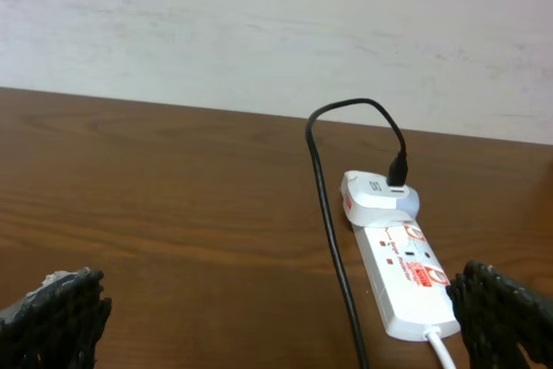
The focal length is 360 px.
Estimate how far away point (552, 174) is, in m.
0.58
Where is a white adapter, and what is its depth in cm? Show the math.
Pixel: (408, 277)
Opposite edges: (372, 174), (428, 337)
Span in pixels = √((428 − 372)² + (337 − 174)²) = 172 px
Real span ≈ 15.6 cm
Depth = focal length × real span ÷ span in pixels = 360 × 15.6 ÷ 172 = 32.7 cm
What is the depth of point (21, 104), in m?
0.56
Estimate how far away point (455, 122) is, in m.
0.65
